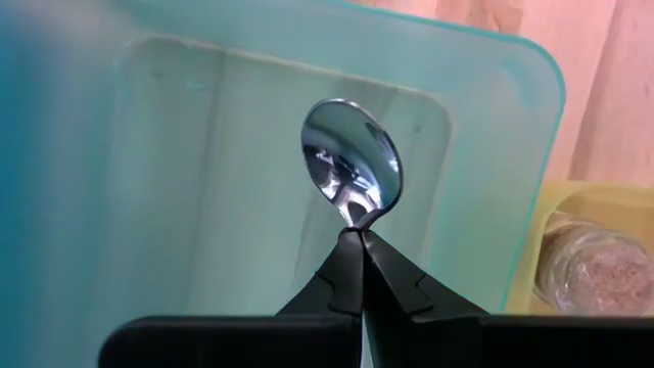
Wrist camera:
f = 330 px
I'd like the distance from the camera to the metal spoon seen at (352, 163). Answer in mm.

108

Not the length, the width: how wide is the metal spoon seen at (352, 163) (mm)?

29

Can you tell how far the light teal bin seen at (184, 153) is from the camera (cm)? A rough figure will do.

17

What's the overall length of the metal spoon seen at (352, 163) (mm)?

43

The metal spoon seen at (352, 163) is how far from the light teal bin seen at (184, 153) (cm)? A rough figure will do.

10

